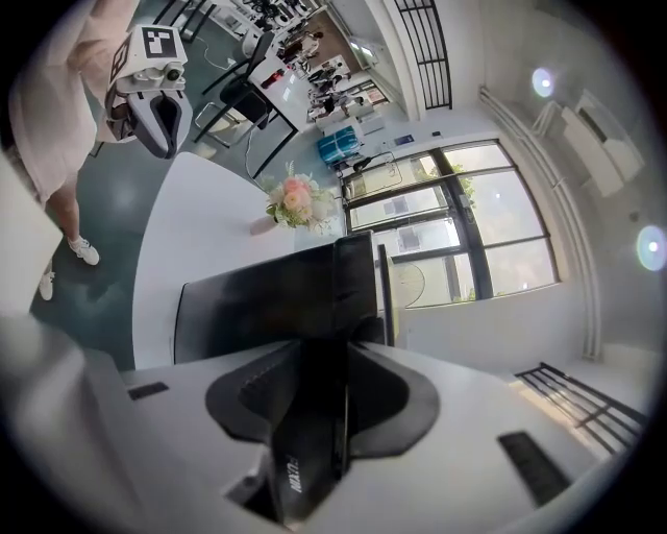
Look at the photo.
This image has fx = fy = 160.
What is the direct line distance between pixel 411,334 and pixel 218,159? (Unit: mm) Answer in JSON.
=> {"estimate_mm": 3593}
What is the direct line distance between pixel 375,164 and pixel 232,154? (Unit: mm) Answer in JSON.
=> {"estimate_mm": 3534}
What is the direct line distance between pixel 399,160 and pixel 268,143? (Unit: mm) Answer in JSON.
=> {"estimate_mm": 3249}
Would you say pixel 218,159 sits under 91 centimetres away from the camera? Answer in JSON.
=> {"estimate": false}
